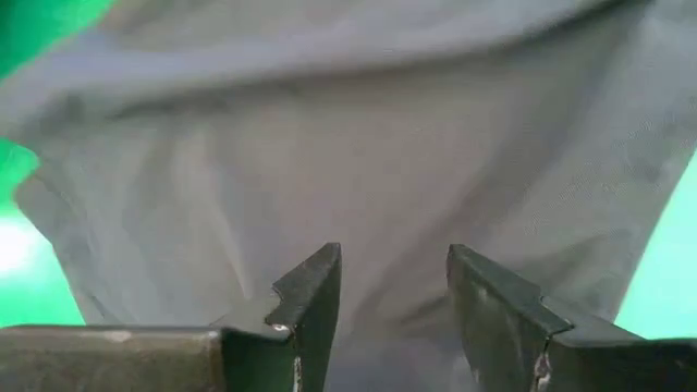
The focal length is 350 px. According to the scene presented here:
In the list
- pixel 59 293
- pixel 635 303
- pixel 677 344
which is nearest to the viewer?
pixel 677 344

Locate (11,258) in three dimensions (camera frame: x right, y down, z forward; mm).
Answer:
(-209, 36, 214)

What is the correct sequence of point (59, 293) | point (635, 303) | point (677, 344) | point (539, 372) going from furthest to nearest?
1. point (59, 293)
2. point (635, 303)
3. point (539, 372)
4. point (677, 344)

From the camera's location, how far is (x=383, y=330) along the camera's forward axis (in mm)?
160

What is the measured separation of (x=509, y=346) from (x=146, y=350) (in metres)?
0.062

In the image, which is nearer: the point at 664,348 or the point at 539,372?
the point at 664,348

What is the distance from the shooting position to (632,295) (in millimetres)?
145

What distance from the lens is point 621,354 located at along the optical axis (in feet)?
0.137

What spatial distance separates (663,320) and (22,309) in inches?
12.89

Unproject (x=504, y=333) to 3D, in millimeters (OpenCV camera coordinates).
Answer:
(30, 26, 69)

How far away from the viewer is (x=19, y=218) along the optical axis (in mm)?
217

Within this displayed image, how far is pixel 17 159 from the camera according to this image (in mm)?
222

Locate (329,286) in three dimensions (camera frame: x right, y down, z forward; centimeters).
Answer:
(-0.5, 2.1, 8.5)

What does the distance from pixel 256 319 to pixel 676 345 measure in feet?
0.184

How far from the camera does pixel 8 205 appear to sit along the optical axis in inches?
8.68

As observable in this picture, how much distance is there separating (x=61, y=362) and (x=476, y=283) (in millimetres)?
73

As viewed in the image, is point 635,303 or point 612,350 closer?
point 612,350

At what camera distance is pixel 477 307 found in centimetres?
8.0

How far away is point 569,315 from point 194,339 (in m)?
0.061

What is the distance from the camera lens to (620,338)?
54 mm

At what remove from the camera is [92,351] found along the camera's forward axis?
35 mm

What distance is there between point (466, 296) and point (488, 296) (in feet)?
0.038

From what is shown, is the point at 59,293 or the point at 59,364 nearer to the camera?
the point at 59,364
